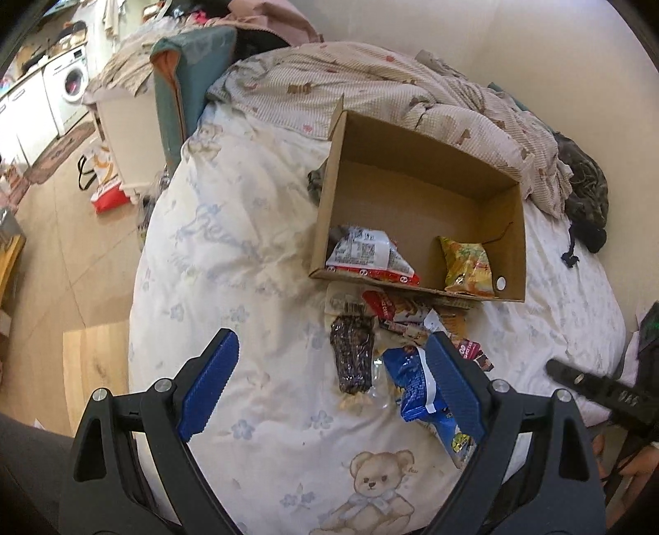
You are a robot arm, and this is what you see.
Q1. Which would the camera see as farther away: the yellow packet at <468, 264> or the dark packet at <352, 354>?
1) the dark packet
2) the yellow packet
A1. 2)

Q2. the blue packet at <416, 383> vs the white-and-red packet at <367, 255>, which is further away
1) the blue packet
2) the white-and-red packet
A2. 2)

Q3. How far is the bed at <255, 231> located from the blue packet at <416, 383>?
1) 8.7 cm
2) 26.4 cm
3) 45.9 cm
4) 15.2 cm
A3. 2)

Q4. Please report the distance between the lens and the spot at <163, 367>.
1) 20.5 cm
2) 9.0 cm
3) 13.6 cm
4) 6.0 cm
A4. 1)

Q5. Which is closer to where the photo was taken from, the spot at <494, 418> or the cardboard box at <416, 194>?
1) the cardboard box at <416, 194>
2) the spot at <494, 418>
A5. 2)

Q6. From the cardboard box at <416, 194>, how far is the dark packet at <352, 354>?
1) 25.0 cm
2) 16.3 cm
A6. 1)

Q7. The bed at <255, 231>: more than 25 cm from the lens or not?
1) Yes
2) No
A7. 1)

